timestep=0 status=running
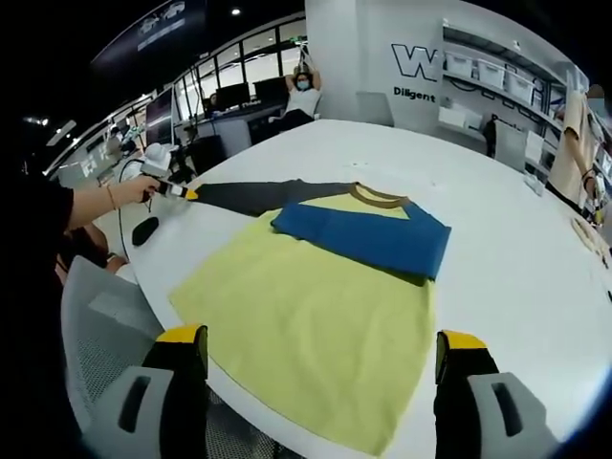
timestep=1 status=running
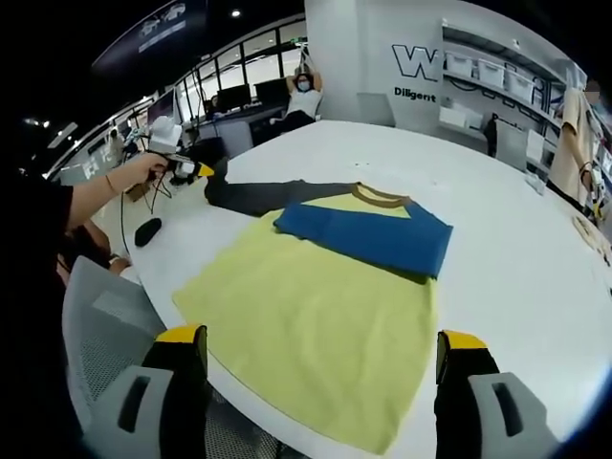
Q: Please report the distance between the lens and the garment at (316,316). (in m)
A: 0.24
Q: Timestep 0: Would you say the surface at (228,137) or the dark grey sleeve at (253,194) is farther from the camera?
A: surface at (228,137)
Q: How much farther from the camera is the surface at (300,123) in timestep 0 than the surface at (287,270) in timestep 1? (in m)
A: 1.57
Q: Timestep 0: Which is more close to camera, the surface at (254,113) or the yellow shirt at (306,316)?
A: yellow shirt at (306,316)
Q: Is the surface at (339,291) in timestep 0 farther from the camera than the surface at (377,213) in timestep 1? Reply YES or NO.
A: NO.
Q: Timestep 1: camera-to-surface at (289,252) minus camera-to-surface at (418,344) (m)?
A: 0.12
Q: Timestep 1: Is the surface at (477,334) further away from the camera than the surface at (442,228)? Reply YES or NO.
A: NO.
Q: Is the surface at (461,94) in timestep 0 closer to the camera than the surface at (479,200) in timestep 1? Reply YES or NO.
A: NO.
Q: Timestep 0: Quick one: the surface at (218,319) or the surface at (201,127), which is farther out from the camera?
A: surface at (201,127)
